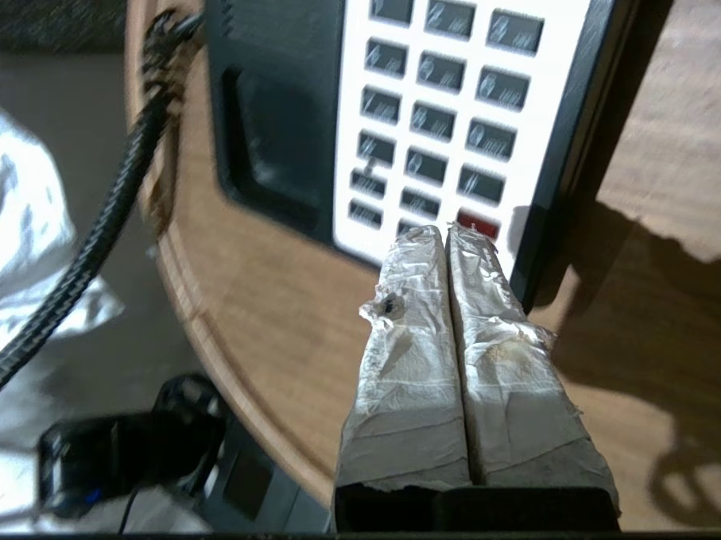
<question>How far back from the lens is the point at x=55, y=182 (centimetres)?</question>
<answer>53.5 cm.</answer>
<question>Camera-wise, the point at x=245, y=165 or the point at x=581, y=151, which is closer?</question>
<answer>The point at x=581, y=151.</answer>
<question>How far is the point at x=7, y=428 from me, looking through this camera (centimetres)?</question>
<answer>60.7 cm.</answer>
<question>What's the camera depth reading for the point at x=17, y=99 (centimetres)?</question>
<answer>49.6 cm.</answer>
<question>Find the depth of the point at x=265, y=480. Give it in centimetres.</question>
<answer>55.8 cm.</answer>
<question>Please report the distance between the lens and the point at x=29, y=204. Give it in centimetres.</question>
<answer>53.3 cm.</answer>
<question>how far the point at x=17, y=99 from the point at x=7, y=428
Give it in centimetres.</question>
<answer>36.7 cm.</answer>
